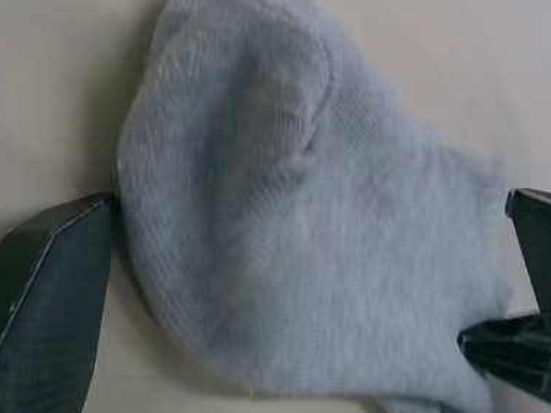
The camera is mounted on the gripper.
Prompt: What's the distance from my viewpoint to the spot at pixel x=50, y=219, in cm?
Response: 7.5

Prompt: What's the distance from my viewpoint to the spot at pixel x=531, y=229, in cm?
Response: 9.8

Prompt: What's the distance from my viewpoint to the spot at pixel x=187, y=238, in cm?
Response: 9.5

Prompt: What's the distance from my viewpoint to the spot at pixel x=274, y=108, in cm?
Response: 9.0

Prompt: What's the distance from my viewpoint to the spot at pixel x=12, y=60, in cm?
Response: 8.9

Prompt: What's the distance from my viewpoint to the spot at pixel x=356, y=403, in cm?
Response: 15.6

